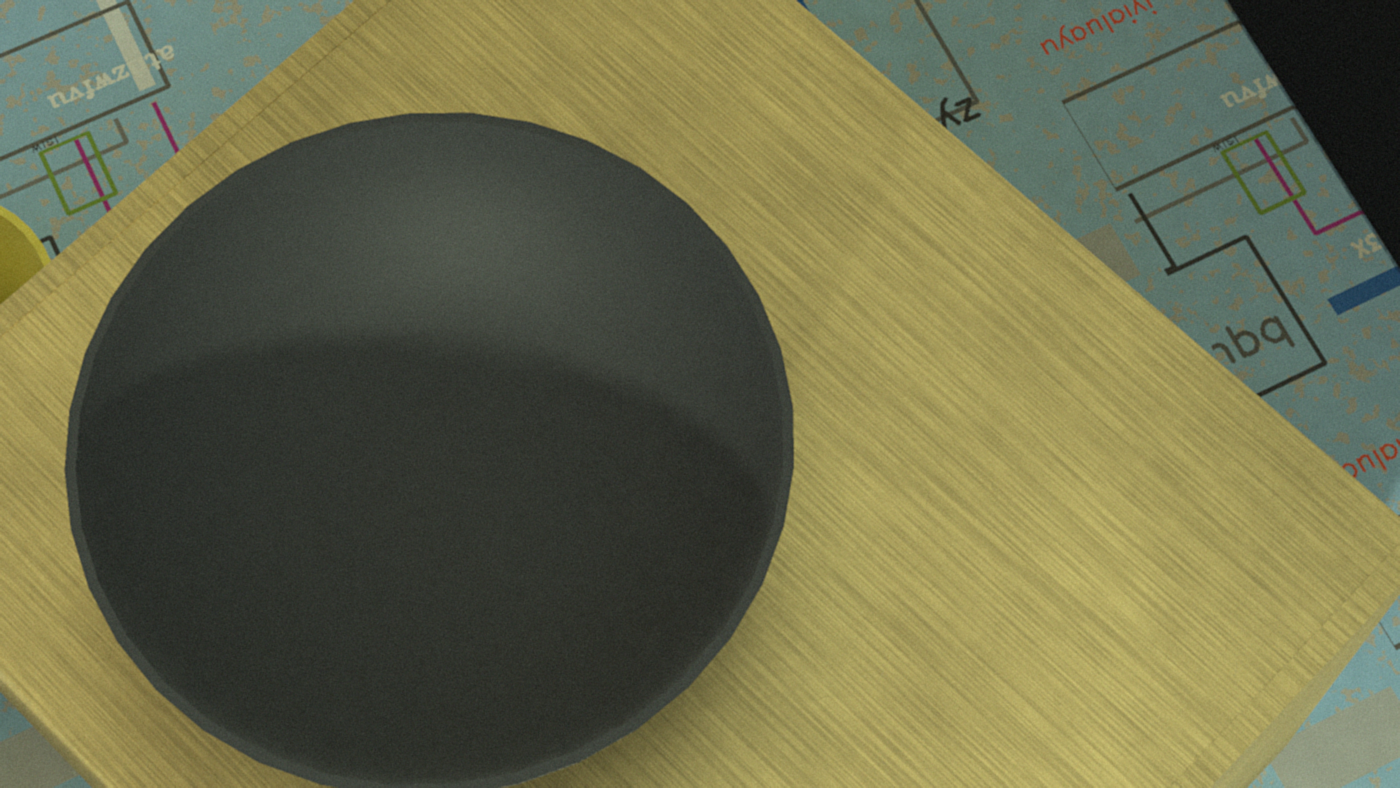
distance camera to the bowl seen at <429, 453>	83.9 centimeters
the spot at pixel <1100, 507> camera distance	83.6 centimeters
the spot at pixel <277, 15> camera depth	116.2 centimeters
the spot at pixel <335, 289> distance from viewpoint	84.1 centimeters
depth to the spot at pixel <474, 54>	89.1 centimeters
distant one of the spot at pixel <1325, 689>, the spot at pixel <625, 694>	the spot at pixel <1325, 689>
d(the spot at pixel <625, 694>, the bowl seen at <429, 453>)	10.3 centimeters
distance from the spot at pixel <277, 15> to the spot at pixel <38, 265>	18.6 centimeters
